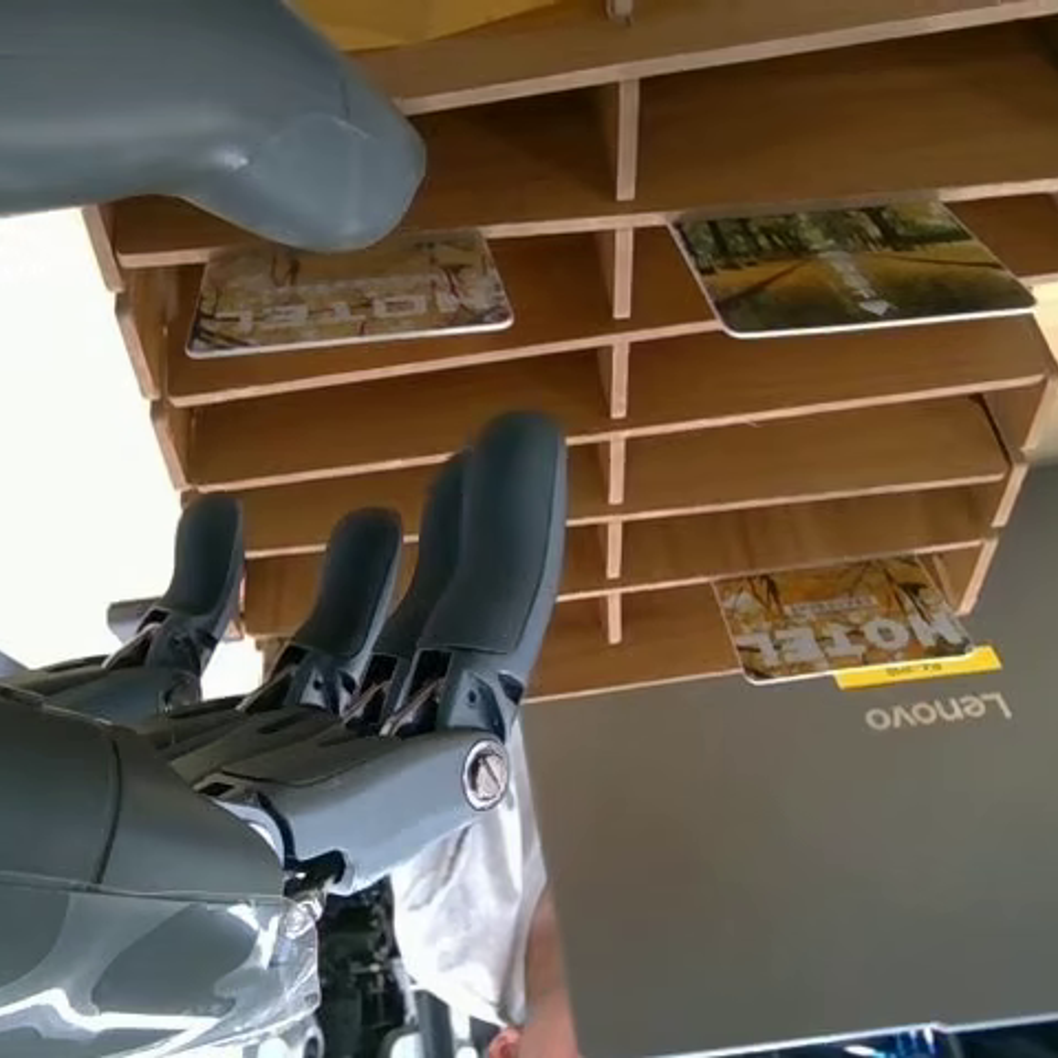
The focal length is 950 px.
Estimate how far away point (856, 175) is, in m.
0.178
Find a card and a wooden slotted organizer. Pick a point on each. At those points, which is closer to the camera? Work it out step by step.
Card: pixel (882, 265), depth ≈ 16.4 cm
Wooden slotted organizer: pixel (779, 452), depth ≈ 22.9 cm
Compare the depths: 16.4 < 22.9
Closer to the camera: card
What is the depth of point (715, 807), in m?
0.379
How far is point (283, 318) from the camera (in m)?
0.155
